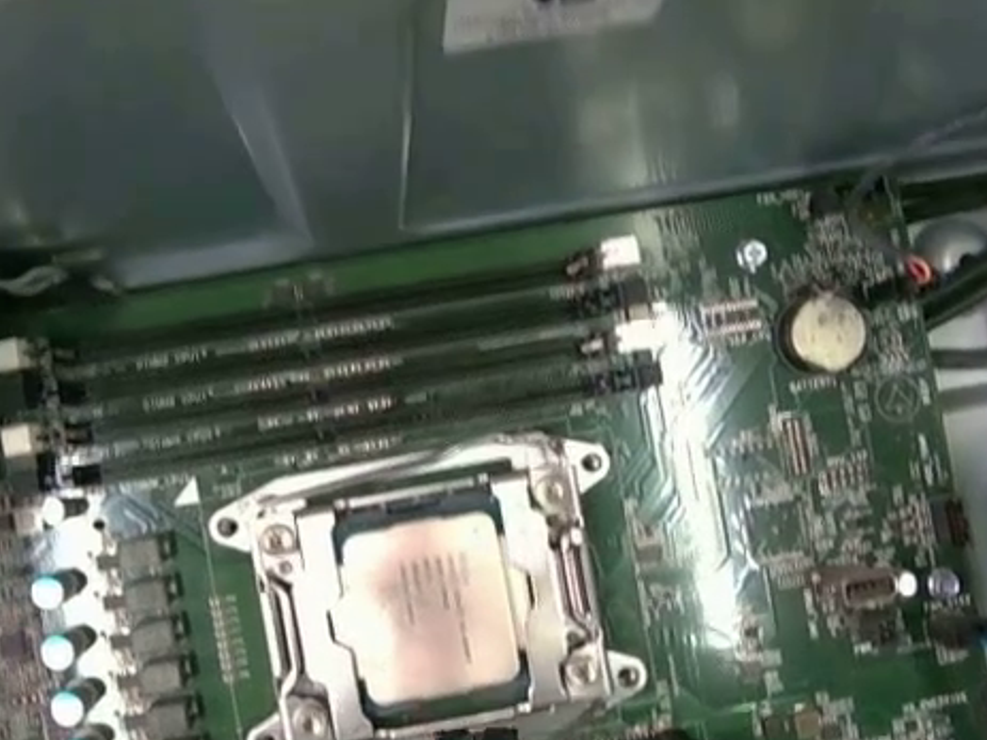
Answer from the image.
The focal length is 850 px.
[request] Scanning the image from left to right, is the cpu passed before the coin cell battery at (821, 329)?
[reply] yes
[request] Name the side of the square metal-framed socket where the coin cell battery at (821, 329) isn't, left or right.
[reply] left
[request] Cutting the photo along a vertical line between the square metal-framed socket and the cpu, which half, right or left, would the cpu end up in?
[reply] right
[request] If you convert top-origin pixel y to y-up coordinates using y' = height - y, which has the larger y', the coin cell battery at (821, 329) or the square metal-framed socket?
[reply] the coin cell battery
